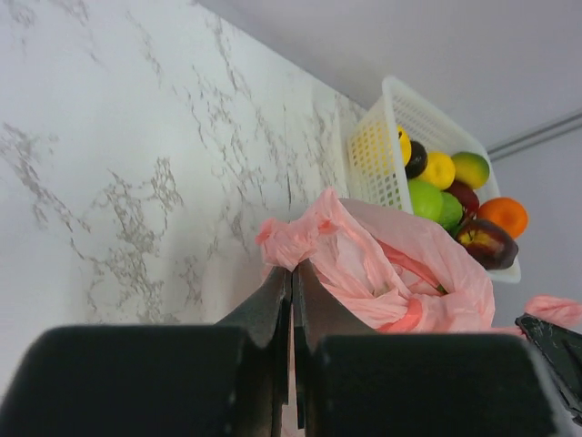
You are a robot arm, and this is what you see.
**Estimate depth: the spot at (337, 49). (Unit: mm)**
The spot at (337, 49) sits about 527 millimeters away.

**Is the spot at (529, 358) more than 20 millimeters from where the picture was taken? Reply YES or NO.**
YES.

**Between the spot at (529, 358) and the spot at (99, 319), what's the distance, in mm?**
roughly 283 millimeters

